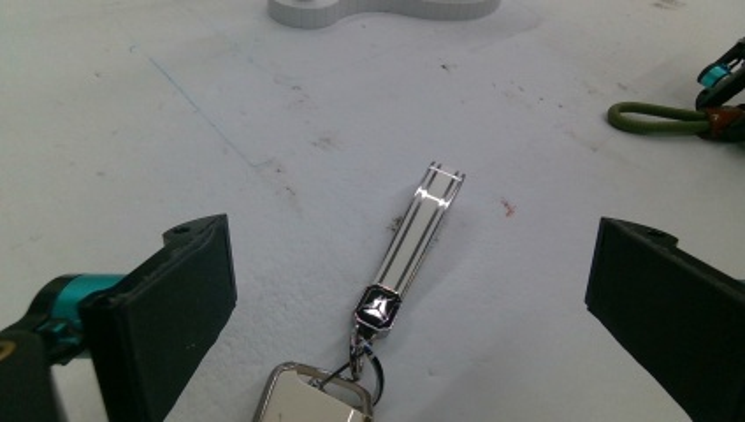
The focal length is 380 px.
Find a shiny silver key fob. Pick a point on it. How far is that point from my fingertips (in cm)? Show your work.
Where the fingertips would meet: at (405, 236), depth ≈ 11.4 cm
Shiny silver key fob: at (296, 401), depth ≈ 12.2 cm
Ahead = object depth - fingertip depth = 12.2 - 11.4 = 0.8 cm
Right of the fingertips ≈ -3.4 cm
Down from the fingertips ≈ 5.4 cm
Straight-line distance = √(ahead² + right² + down²) = √(0.8² + (-3.4)² + 5.4²) = 6.4 cm
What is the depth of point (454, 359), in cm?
15.1
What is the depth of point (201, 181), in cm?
19.2
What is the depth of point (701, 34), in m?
0.409
